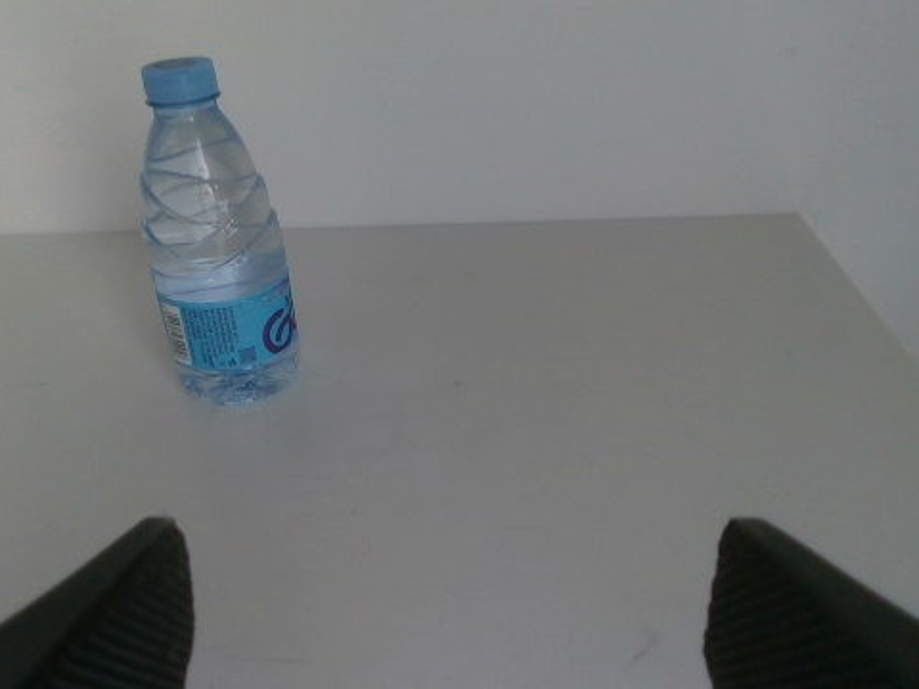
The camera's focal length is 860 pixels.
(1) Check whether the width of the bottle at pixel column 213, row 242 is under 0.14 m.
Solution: yes
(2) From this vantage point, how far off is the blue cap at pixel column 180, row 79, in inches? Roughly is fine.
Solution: It's about 14 in away.
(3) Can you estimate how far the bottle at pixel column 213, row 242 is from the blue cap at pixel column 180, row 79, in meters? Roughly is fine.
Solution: Approximately 0.07 m.
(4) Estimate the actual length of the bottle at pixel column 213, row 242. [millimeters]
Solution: I'd say 166 mm.
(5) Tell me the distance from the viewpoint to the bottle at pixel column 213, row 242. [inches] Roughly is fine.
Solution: Looks like 15 in.
